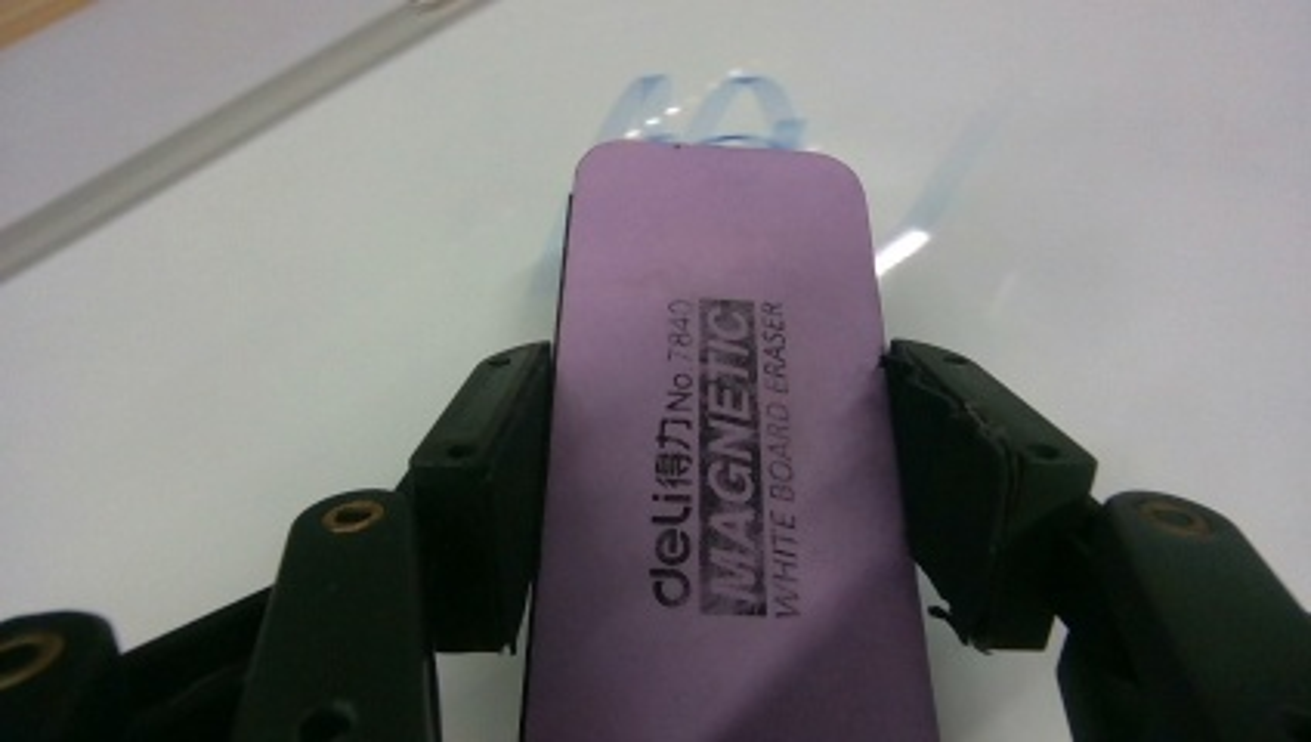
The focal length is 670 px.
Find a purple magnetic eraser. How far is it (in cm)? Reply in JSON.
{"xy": [731, 626], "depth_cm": 7.6}
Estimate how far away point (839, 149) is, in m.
0.155
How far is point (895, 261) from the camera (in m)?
0.141
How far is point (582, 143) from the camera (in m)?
0.166
